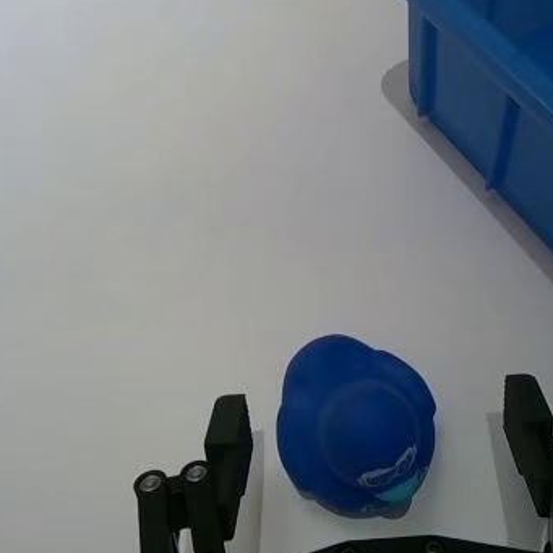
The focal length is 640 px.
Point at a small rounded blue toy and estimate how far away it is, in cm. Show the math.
Position in the image: (354, 435)
Opposite edges: (322, 506), (384, 351)
Apparent size = √((384 - 322)² + (506 - 351)²) = 167 px
Physical size ≈ 4.5 cm
Depth = focal length × physical size / apparent size = 640 × 4.5 / 167 = 17.2 cm
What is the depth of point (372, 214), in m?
0.25
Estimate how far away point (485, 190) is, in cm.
25.0
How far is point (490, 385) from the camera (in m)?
0.21
